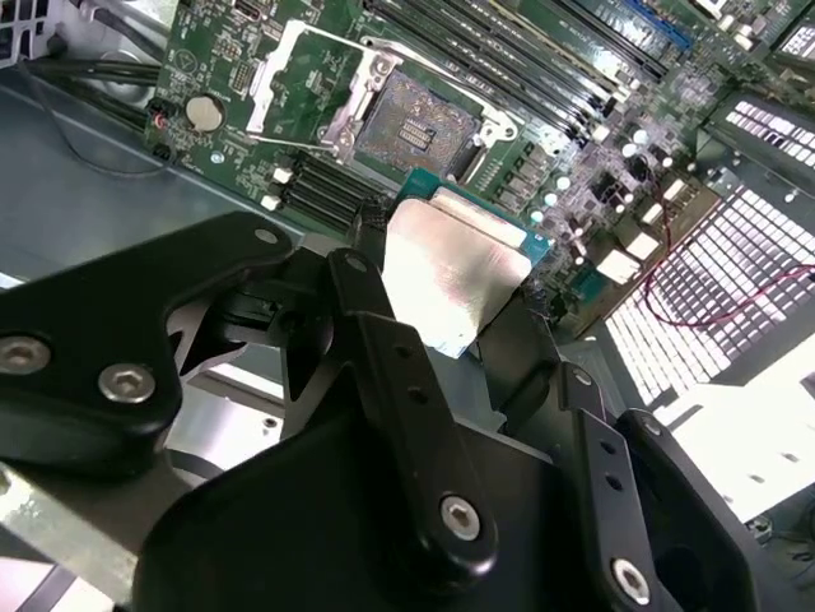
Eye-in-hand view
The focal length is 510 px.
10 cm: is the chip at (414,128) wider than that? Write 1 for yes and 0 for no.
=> 0
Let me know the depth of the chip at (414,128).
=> Around 29 cm
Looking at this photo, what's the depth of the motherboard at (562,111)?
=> Around 29 cm
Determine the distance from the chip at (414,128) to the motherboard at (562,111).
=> Around 9 cm
